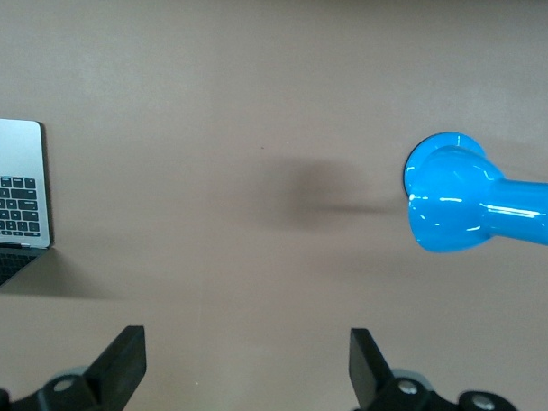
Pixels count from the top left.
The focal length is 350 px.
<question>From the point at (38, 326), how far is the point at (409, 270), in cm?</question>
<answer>68.8 cm</answer>
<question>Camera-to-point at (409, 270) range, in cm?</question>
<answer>62.7 cm</answer>
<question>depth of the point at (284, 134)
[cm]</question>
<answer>57.1 cm</answer>
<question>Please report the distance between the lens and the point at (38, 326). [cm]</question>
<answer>63.4 cm</answer>
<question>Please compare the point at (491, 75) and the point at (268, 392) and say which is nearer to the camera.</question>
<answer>the point at (491, 75)</answer>
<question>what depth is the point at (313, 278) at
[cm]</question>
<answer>62.5 cm</answer>
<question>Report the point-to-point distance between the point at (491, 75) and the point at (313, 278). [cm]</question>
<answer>44.6 cm</answer>
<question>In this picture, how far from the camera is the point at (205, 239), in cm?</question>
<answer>60.5 cm</answer>
